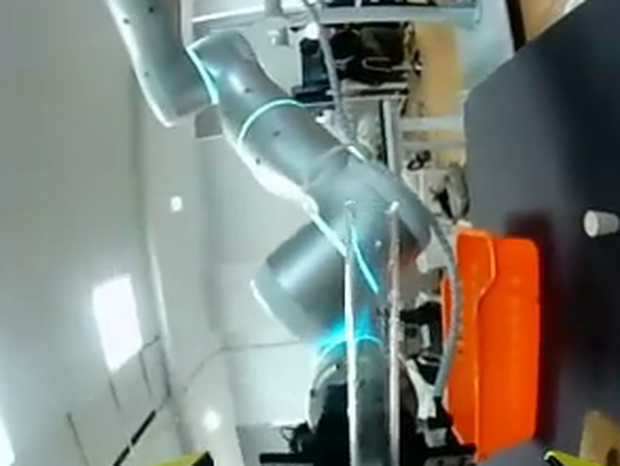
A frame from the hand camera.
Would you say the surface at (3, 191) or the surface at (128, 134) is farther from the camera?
Farther: the surface at (128, 134)
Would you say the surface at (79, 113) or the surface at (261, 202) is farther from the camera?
Farther: the surface at (261, 202)
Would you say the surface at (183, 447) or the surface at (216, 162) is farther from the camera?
Farther: the surface at (216, 162)
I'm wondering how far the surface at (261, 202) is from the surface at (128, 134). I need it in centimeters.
Somewhere around 207cm.
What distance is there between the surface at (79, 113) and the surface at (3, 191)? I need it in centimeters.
Looks like 103cm.
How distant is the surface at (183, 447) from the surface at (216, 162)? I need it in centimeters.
Somewhere around 326cm.
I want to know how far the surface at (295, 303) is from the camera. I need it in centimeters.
Looks like 43cm.
